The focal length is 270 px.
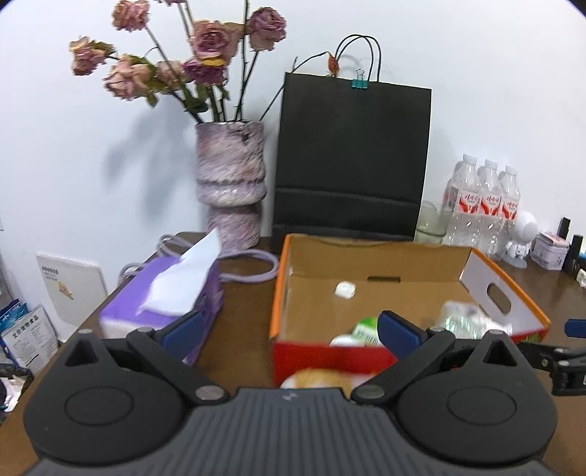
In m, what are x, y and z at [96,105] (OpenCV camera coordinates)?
(-0.506, -0.367, 0.510)

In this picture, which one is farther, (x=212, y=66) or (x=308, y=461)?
(x=212, y=66)

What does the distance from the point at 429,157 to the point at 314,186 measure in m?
0.27

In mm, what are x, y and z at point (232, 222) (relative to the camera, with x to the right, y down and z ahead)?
(-105, -42, 484)

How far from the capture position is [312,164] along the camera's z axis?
0.43 metres

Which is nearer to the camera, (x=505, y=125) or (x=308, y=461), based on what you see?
(x=308, y=461)

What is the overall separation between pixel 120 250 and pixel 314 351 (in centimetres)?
68.4

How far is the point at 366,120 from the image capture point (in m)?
0.40

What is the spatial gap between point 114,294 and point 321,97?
44.9cm

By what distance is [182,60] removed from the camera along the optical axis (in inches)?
18.10

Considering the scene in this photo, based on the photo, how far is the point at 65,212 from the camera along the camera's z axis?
2.095 feet

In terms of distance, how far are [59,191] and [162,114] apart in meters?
0.46

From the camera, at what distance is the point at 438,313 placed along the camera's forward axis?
0.35 metres

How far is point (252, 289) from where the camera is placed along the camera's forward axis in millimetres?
398

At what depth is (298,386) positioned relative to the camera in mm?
180

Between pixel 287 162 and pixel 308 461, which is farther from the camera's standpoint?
pixel 287 162

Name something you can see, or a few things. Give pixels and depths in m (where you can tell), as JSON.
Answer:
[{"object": "purple tissue pack", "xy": [164, 297], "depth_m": 0.238}, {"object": "crumpled clear plastic wrapper", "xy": [463, 318]}, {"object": "open cardboard box", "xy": [505, 283], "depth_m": 0.305}, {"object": "green packet", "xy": [364, 329], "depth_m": 0.276}, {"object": "small white case", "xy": [345, 289], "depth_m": 0.387}, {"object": "black paper bag", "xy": [351, 157], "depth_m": 0.422}]

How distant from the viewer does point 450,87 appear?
1.413ft
